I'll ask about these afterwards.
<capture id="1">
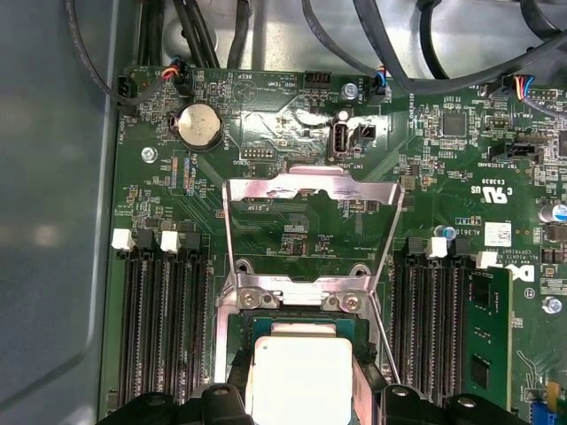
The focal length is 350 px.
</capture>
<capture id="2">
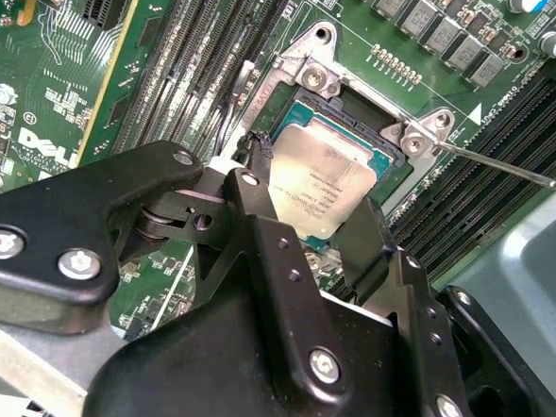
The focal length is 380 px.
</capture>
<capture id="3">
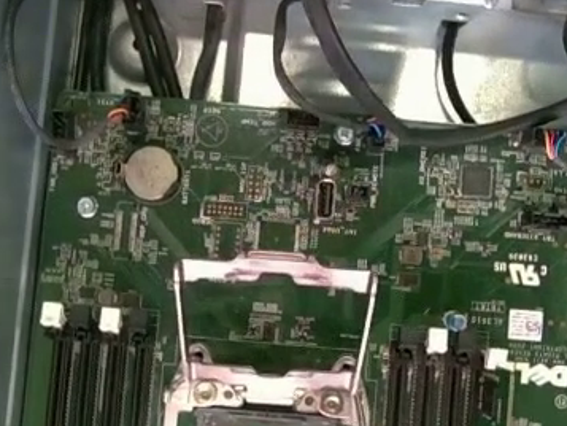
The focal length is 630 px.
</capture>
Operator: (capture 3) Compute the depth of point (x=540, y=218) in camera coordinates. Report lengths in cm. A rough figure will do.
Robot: Approx. 23 cm.
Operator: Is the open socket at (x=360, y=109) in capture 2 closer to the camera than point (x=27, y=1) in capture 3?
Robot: Yes.
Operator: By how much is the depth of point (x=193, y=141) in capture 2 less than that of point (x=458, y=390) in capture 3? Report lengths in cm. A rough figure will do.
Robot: 8 cm.
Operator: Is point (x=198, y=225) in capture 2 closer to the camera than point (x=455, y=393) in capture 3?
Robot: Yes.
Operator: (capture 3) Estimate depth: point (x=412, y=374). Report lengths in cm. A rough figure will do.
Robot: Approx. 23 cm.
